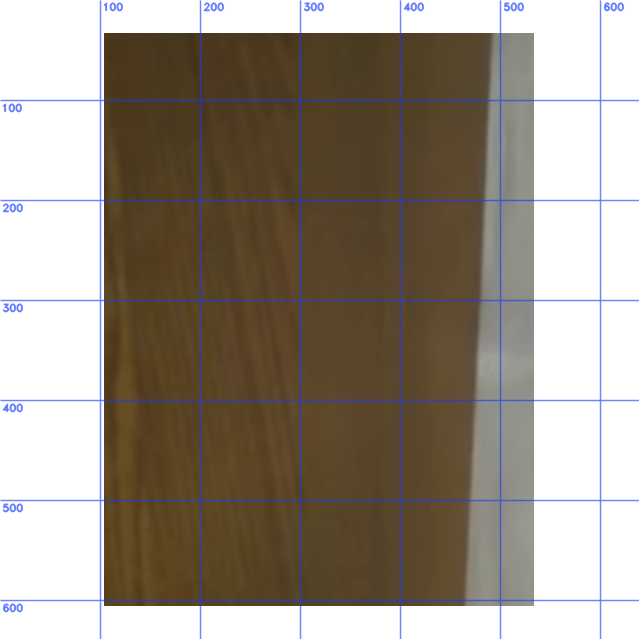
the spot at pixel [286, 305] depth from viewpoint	43.4 centimetres
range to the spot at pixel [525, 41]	58.2 centimetres
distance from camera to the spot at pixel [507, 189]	62.5 centimetres
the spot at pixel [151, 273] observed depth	34.7 centimetres
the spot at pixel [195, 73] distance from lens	34.6 centimetres
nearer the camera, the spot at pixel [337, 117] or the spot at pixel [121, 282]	the spot at pixel [121, 282]
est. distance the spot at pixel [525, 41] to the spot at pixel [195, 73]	34.2 centimetres
